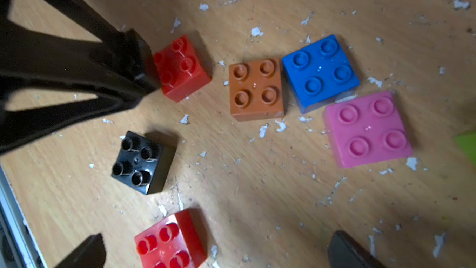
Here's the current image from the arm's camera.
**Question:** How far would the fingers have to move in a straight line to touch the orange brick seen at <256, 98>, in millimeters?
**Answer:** 78mm

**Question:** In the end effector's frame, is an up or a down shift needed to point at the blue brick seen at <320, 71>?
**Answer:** up

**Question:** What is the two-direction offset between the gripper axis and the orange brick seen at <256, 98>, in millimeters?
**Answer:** 26mm to the right, 32mm up

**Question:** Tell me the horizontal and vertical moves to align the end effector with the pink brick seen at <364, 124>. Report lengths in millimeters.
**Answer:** 78mm to the right, 28mm up

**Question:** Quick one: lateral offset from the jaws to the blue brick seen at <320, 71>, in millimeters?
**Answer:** 60mm to the right

